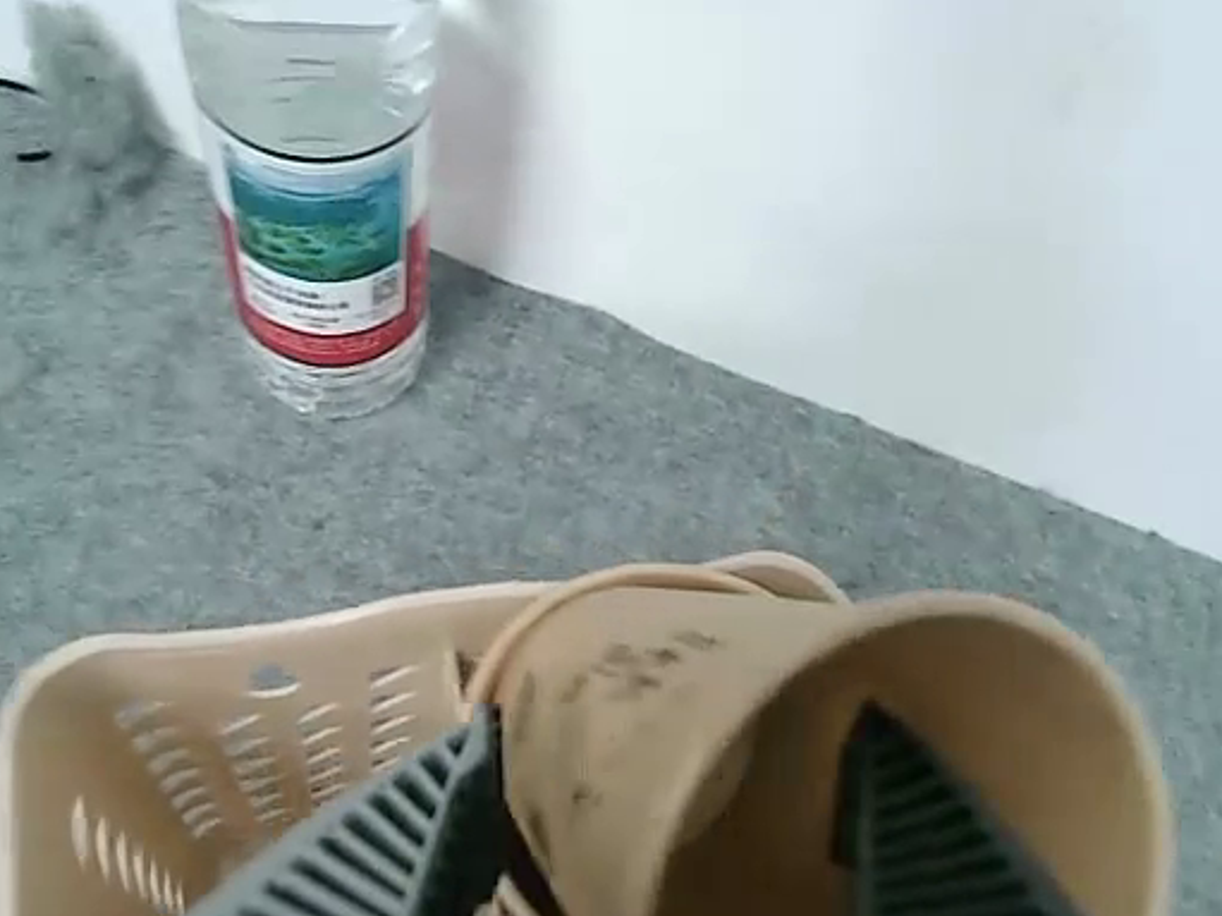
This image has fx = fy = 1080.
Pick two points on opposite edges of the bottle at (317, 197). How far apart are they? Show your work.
True size ~ 5.7 cm
Edge pixels: (216, 197), (426, 197)
Apparent size = 426 - 216 = 210 px
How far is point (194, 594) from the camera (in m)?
0.336
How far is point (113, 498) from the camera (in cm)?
34.6
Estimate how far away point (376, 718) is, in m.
0.237
